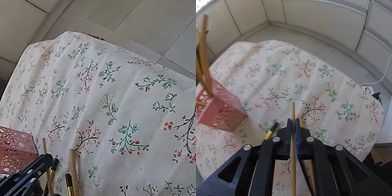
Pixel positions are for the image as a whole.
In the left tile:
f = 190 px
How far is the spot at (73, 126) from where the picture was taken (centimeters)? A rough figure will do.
The depth is 31 centimeters.

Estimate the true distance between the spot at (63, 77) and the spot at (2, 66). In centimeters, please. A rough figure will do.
My estimate is 108 centimeters.

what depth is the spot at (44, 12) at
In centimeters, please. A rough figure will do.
It's about 122 centimeters away.

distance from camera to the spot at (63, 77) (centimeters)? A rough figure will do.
Approximately 39 centimeters.

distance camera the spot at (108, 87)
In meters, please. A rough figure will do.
Close to 0.28 meters.

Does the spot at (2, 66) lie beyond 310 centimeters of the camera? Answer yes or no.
no

